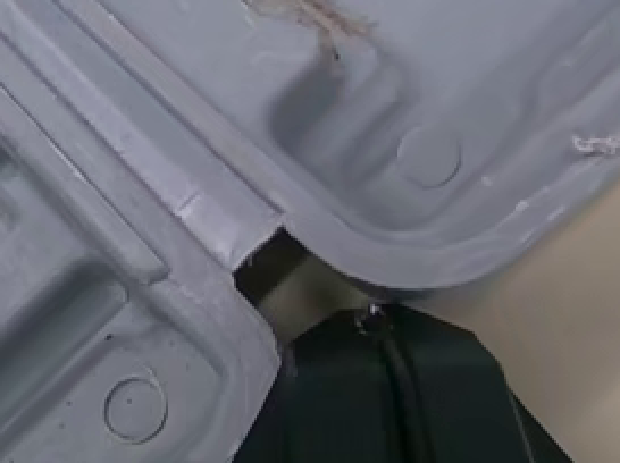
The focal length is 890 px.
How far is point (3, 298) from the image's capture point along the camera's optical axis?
0.10 metres

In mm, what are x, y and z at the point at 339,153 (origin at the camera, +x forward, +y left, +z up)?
(106, -3, 9)

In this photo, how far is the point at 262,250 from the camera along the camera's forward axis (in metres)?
0.09

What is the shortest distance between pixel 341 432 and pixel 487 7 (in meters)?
0.06

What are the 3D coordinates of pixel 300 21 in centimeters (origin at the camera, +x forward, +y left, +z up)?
(10.3, 0.1, 2.4)

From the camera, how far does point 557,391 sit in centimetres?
10.2

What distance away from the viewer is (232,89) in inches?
3.89

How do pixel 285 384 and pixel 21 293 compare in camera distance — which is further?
pixel 21 293

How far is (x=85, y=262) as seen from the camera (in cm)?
10.0

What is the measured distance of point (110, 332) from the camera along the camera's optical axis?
0.335 ft

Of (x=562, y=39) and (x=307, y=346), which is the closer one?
(x=307, y=346)

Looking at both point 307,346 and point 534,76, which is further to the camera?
point 534,76

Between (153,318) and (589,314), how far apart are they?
4.9cm

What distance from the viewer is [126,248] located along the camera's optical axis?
93mm

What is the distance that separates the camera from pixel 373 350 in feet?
0.27

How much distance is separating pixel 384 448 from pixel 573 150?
39 mm

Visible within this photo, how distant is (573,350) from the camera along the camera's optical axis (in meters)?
0.10

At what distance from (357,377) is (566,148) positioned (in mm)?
34

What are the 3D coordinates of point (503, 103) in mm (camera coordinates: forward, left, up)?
(107, -23, 15)
